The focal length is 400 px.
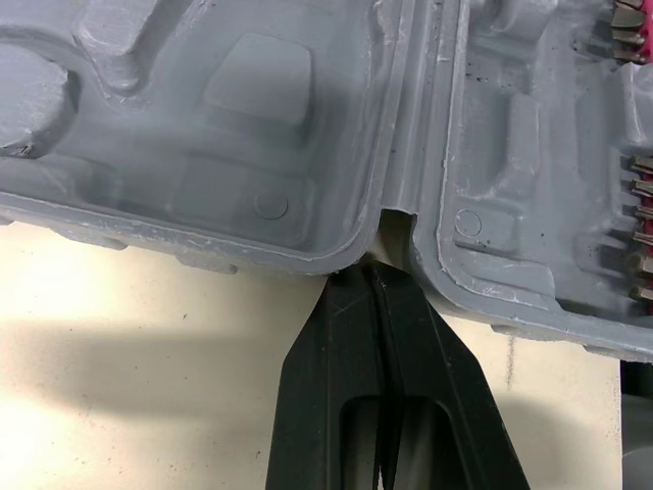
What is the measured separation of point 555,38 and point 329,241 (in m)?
0.106

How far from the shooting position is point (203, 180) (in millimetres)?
96

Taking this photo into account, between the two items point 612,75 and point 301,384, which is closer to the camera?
point 301,384

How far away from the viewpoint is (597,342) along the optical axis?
8.4cm

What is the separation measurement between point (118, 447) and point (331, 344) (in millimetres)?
53

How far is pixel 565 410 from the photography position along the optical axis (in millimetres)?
99

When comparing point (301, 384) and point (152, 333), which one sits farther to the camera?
point (152, 333)

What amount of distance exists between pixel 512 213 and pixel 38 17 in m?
0.130

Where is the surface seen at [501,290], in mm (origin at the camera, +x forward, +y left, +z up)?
(83, -36, -10)

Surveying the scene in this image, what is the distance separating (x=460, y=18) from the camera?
0.344 ft

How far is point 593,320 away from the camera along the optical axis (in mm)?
84

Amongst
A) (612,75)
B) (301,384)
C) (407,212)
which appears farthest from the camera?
(612,75)

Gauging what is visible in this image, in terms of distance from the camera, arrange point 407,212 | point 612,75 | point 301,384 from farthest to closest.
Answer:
point 612,75 → point 407,212 → point 301,384

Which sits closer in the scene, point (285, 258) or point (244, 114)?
point (285, 258)

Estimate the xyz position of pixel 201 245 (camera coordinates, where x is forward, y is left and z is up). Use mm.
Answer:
(78, 25, 0)

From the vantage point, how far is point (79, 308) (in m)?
0.088

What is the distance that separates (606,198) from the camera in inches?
4.49

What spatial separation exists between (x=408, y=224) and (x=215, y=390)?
0.055 meters

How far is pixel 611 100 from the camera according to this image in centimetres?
12.3

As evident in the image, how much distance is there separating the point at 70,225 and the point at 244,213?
3.5cm

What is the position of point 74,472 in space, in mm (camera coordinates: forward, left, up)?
(80, 50, -45)

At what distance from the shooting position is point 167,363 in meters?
0.088

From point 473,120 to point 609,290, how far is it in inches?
2.27
